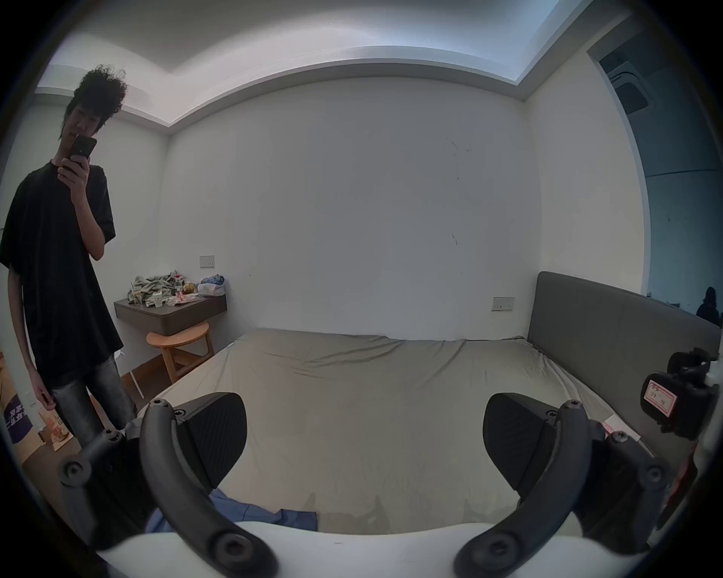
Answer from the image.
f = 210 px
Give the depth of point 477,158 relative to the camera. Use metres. 1.092 metres
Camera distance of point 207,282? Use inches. 53.0 inches
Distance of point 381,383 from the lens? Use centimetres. 89.8 centimetres
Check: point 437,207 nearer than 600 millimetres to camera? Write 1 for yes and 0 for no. 0
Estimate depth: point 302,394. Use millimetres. 797 millimetres
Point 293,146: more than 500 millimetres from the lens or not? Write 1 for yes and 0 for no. 1
